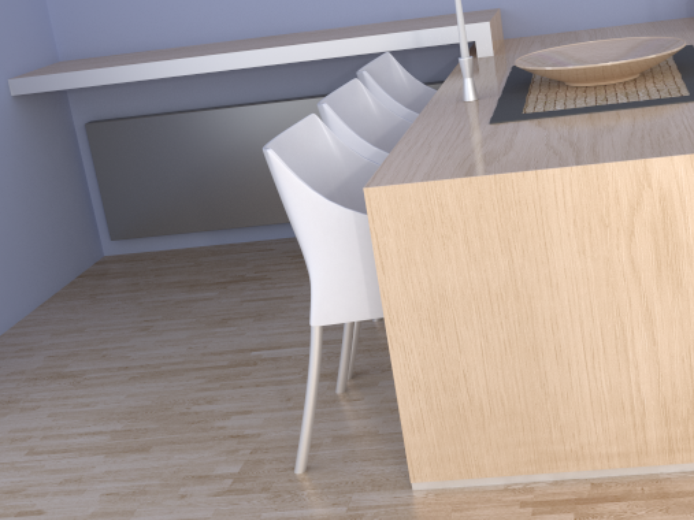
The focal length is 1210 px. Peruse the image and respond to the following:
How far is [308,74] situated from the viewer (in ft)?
16.2

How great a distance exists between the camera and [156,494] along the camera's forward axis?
3.00 metres

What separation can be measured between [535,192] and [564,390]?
1.49ft

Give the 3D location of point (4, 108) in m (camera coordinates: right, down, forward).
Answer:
(-1.26, -0.56, 4.66)

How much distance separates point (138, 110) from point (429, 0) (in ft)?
4.25

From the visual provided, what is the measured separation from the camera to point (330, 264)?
282 cm

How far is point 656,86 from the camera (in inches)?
127

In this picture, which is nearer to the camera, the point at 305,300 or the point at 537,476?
the point at 537,476

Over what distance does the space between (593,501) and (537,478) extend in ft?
0.55

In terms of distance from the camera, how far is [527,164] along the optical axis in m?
2.56

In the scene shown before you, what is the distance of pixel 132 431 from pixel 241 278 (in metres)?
1.36

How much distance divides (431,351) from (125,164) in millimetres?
2762

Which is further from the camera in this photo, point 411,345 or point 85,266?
point 85,266

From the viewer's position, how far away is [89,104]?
5.17 metres

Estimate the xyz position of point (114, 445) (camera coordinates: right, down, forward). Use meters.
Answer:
(-0.62, 0.50, 3.34)

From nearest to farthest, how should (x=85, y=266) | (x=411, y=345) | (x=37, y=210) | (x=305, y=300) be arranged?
(x=411, y=345), (x=305, y=300), (x=37, y=210), (x=85, y=266)

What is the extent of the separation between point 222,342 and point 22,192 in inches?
47.8

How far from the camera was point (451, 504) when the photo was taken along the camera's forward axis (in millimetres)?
2686

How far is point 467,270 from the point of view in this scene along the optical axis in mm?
2594

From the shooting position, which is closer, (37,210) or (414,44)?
(414,44)

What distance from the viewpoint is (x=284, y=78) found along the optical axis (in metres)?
4.97

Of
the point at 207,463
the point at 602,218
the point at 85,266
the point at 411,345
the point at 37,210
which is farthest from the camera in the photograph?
the point at 85,266

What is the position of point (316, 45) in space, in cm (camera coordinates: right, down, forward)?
(-11, -77, 443)
